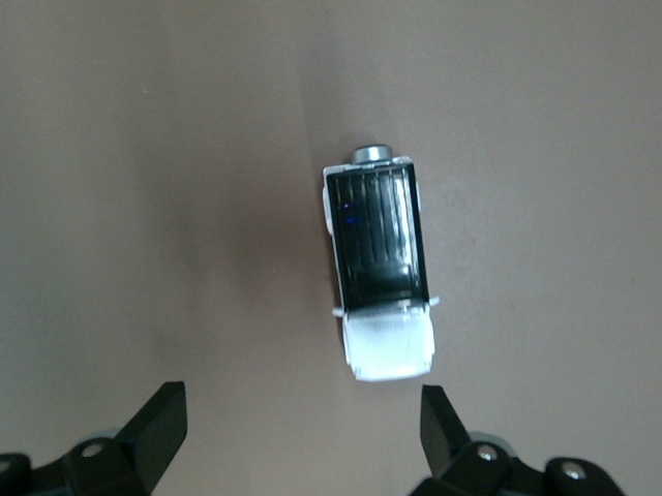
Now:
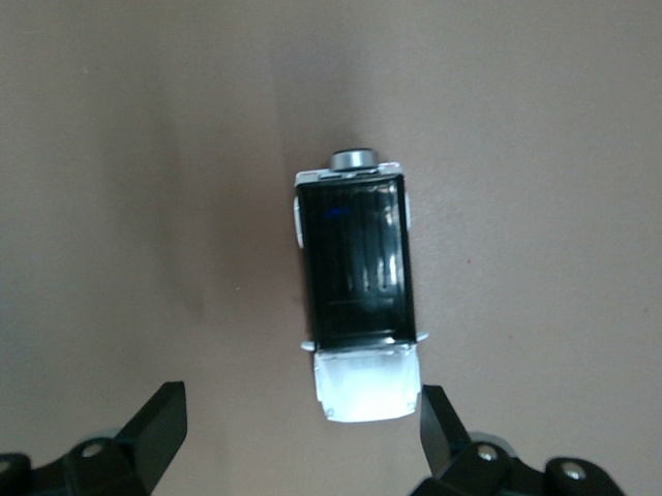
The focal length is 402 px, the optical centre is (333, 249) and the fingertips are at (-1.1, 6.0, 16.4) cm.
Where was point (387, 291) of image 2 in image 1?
[403, 260]
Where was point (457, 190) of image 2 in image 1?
[461, 179]
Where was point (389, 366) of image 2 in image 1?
[407, 328]
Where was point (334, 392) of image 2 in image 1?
[361, 351]
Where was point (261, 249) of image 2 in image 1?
[293, 236]
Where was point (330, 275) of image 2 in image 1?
[355, 249]
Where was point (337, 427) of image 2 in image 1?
[364, 386]
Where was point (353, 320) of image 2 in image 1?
[375, 286]
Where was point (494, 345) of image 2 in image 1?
[499, 314]
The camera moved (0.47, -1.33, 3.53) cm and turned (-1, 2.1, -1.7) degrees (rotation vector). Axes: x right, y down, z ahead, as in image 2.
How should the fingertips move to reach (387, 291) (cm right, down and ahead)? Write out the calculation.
In image 1: (403, 260)
Lens distortion: small
With the camera's turn undone = (403, 260) rotated by (1, -2.1, 1.7) degrees = (388, 255)
Parallax in y = 255 − 291 = -36 px
Pixels from centre = 255 − 249 = 6 px
Depth = (focal length × move down − pixels from centre × move ahead) / parallax = (402 × (-1.33) − 6 × 3.53) / (-36) = (-534.66 − 21.18) / (-36) = -555.84 / (-36) = 15.4 cm
Right of the camera = (x − centre x) × depth / focal length = (387 − 333) × 15.4 / 402 = 2.1 cm
Down from the camera = (y − centre y) × depth / focal length = (291 − 249) × 15.4 / 402 = 1.6 cm
From the fingertips = (right, down, depth) − fingertips = (2.1, 1.6, 15.4) − (-1.1, 6.0, 16.4) = (3.2, -4.4, -1.0) cm
Between the fingers? no
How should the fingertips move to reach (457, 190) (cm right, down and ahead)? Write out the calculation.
In image 1: (461, 179)
Lens distortion: small
With the camera's turn undone = (461, 179) rotated by (1, -2.1, 1.7) degrees = (447, 176)
Parallax in y = 176 − 190 = -14 px
Pixels from centre = 176 − 249 = -73 px
Depth = (focal length × move down − pixels from centre × move ahead) / parallax = (402 × (-1.33) − (-73) × 3.53) / (-14) = (-534.66 − (-257.69)) / (-14) = -276.97 / (-14) = 19.8 cm
Right of the camera = (x − centre x) × depth / focal length = (457 − 333) × 19.8 / 402 = 6.1 cm
Down from the camera = (y − centre y) × depth / focal length = (190 − 249) × 19.8 / 402 = -2.9 cm
From the fingertips = (right, down, depth) − fingertips = (6.1, -2.9, 19.8) − (-1.1, 6.0, 16.4) = (7.2, -8.9, 3.4) cm
Between the fingers? no
